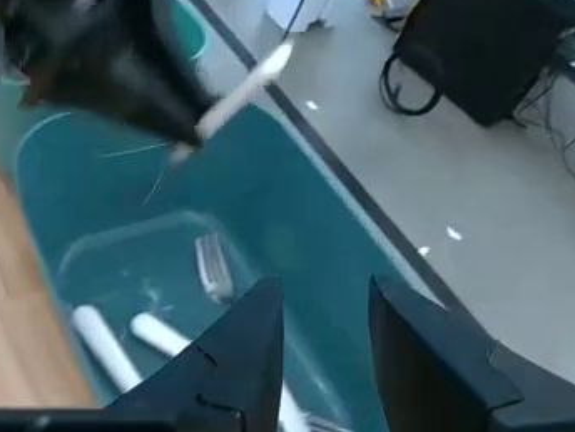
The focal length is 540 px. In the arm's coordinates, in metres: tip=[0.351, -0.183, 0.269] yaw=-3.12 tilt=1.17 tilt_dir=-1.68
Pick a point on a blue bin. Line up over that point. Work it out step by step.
Blue bin: pixel (248, 191)
Where the gripper would land: below the picture
Offset right in the picture ~ 0.028 m
Offset up in the picture ~ 0.251 m
Picture right, in the arm's axes = (cos(yaw), sin(yaw)) = (cos(-3.12), sin(-3.12)) = (-1.000, -0.022)
Picture up, in the arm's axes = (-sin(yaw), cos(yaw)) = (0.022, -1.000)
Move = offset right * picture right + offset up * picture up = 0.028 * (-1.000, -0.022) + 0.251 * (0.022, -1.000) = (-0.022, -0.252) m
Goal = tip + move = (0.351, -0.183) + (-0.022, -0.252) = (0.329, -0.435) m
Distance to move = sqrt((-0.022)**2 + (-0.252)**2) = 0.253 m
Lined up before moving (within 0.02 m)? 0.253 >= 0.02, so no
